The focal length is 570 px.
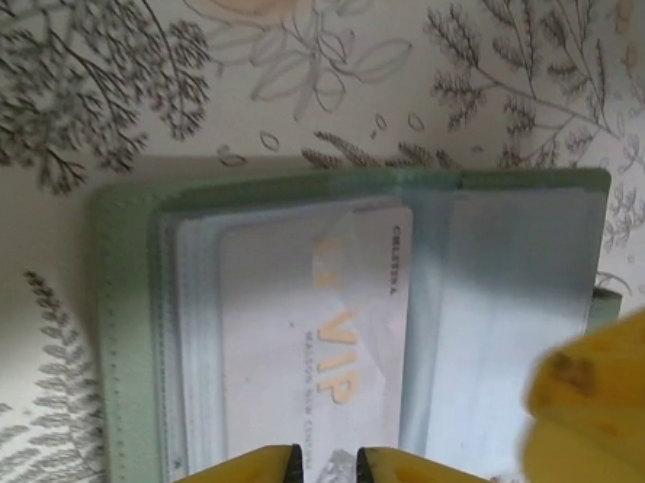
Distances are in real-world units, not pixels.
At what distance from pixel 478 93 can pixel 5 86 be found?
0.418 ft

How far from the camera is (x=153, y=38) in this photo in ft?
0.364

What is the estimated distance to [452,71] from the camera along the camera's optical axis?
16.4 cm

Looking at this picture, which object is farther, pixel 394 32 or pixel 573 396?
pixel 394 32

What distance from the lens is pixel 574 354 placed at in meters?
0.120

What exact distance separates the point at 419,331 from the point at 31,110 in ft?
0.367

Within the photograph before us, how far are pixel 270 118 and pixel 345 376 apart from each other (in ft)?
0.221

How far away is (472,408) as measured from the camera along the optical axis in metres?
0.183

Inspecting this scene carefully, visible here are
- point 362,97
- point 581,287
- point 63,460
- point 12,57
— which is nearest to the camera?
point 12,57

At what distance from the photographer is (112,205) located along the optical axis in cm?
11.2

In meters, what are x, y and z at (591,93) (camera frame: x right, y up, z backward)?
(0.100, 0.055, -0.211)

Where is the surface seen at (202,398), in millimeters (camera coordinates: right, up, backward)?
(-26, -34, -121)

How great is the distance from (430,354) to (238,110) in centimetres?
9.0

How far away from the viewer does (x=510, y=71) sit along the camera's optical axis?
0.588ft

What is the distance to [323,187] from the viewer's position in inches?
5.51

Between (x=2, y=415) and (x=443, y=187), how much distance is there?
4.62 inches

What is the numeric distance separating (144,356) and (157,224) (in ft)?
0.093

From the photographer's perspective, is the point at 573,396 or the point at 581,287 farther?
the point at 581,287

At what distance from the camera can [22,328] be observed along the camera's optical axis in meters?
0.107

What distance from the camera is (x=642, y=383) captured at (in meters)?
0.114

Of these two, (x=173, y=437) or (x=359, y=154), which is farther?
(x=359, y=154)

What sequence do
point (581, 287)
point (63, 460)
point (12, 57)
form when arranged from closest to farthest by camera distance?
point (12, 57) < point (63, 460) < point (581, 287)

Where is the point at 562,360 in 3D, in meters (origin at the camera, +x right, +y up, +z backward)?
(0.052, -0.026, -0.121)
